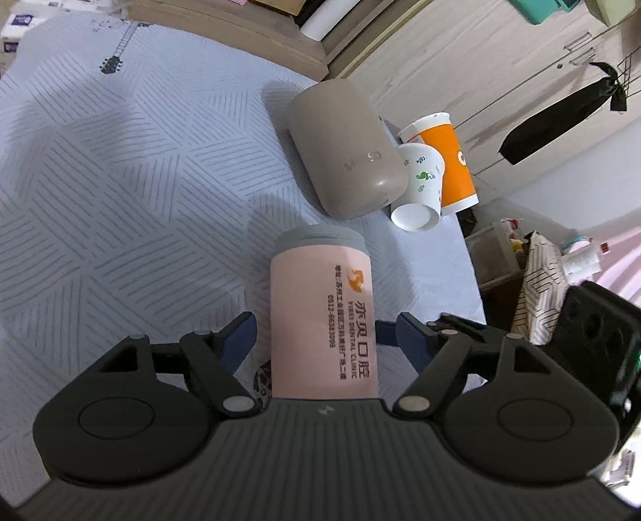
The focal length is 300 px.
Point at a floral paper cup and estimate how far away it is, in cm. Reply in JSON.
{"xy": [421, 188], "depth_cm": 28.6}
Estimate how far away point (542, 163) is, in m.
1.03
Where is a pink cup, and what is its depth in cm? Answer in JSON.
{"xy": [321, 321], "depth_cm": 13.8}
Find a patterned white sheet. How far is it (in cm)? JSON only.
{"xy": [120, 200], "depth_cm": 14.8}
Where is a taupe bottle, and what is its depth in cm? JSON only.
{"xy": [345, 148], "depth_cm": 20.9}
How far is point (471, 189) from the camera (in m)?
0.37
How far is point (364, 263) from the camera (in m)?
0.15
